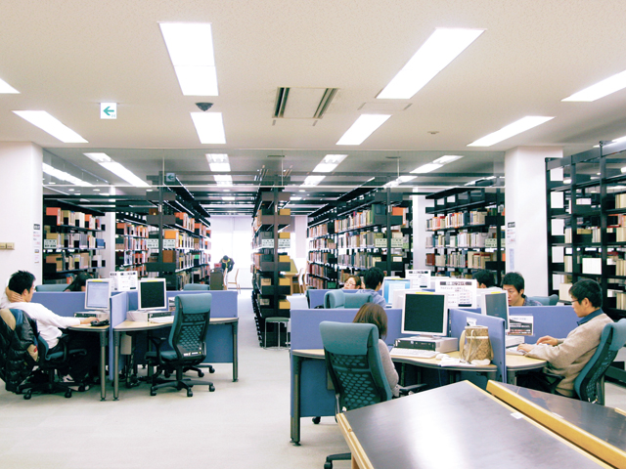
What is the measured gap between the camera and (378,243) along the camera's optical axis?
8.77 meters

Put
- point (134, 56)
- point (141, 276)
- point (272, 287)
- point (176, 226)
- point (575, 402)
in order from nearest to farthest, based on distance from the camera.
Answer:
point (575, 402) < point (134, 56) < point (272, 287) < point (176, 226) < point (141, 276)

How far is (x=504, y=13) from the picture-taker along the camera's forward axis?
3557 mm

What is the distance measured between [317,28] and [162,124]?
340cm

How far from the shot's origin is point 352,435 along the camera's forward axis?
1.59 meters

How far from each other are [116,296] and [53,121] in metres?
2.63

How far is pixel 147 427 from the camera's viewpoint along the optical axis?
173 inches

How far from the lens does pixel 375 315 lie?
347cm

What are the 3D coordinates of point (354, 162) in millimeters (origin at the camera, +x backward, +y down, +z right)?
(-9023, -1285, 743)

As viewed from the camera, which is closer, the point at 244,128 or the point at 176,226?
the point at 244,128

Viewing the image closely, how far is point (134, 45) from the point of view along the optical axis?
409cm

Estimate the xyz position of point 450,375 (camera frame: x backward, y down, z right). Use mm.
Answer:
(-3693, 1034, 1006)

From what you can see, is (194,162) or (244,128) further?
(194,162)

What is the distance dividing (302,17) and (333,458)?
10.3 ft

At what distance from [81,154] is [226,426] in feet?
18.8

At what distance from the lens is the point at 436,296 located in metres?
4.23

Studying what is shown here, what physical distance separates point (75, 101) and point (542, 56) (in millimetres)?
4736

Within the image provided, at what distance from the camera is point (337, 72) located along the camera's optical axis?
4.72 meters

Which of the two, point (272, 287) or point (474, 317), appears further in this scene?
point (272, 287)

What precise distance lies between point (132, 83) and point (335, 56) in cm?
210

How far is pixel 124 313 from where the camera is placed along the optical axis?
5.78 meters

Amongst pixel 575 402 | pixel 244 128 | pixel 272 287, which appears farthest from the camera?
pixel 272 287

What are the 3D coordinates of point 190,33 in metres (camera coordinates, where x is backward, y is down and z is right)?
(-3.91, -1.56, -0.95)
